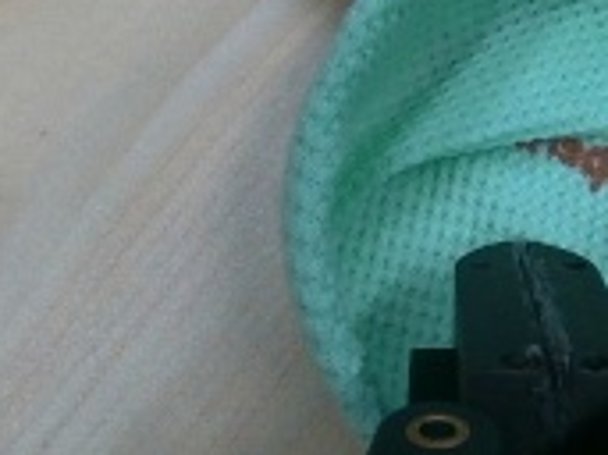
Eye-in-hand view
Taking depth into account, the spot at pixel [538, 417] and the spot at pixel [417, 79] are 5 centimetres apart.
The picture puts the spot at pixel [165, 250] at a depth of 12 centimetres.
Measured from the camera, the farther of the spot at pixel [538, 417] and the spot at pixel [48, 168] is the spot at pixel [48, 168].
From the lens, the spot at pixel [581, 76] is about 10 centimetres away.
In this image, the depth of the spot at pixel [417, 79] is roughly 10 centimetres.
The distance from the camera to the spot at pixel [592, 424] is 7 centimetres.
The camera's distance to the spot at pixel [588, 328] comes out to 8 centimetres.
